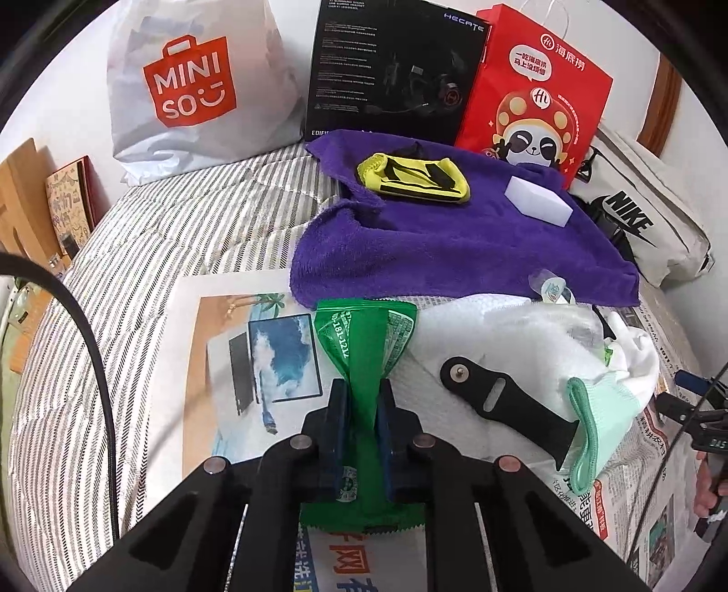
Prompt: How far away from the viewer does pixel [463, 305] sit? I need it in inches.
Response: 7 in

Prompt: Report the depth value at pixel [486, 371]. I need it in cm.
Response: 14 cm

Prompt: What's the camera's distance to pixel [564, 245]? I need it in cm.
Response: 25 cm

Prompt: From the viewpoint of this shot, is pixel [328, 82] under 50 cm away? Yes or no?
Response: yes

